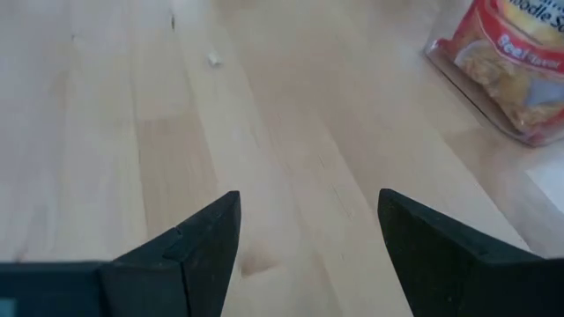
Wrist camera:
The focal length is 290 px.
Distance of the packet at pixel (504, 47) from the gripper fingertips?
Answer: roughly 250mm
